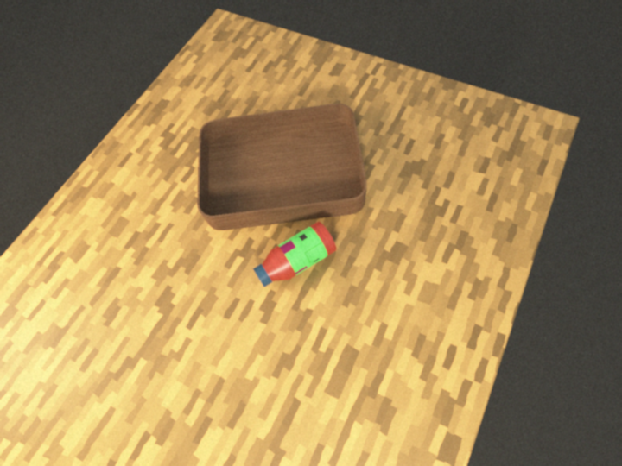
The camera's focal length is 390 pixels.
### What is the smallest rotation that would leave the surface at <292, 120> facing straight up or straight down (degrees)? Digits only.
90

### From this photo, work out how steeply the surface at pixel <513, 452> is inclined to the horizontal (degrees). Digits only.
0

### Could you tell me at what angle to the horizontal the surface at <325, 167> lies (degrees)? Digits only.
0

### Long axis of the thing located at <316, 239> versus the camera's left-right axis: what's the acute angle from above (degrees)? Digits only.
32

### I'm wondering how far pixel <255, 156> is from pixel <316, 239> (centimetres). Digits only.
20

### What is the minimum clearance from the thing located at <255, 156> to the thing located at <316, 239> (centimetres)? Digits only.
2

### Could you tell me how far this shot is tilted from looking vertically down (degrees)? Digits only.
25

